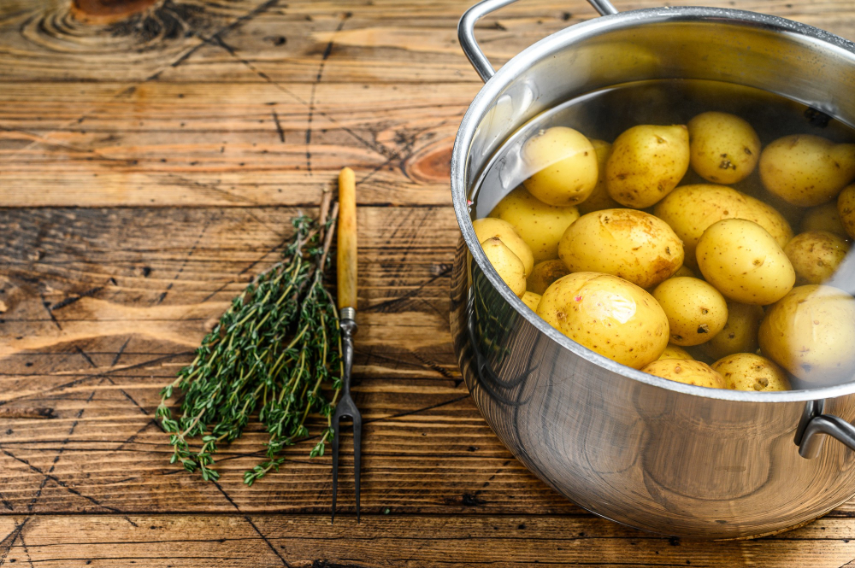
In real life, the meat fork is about 220 millimeters long.
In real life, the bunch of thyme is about 177 millimeters long.
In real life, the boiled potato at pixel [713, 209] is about 72 millimeters long.
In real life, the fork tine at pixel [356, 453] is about 64 millimeters long.
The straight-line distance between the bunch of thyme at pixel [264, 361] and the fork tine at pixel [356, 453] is 85 millimeters.
